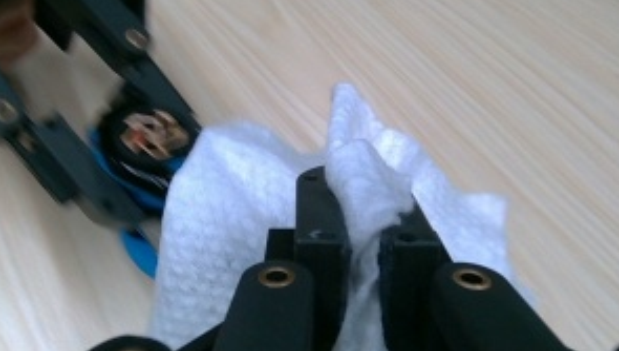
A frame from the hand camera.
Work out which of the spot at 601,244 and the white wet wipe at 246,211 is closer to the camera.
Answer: The white wet wipe at 246,211
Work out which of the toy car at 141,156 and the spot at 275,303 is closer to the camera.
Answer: The spot at 275,303
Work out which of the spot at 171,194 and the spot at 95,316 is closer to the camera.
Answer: The spot at 171,194
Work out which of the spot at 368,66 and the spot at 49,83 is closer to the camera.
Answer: The spot at 49,83
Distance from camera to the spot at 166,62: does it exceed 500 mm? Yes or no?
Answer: No
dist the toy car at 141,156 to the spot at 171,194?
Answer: 39 mm
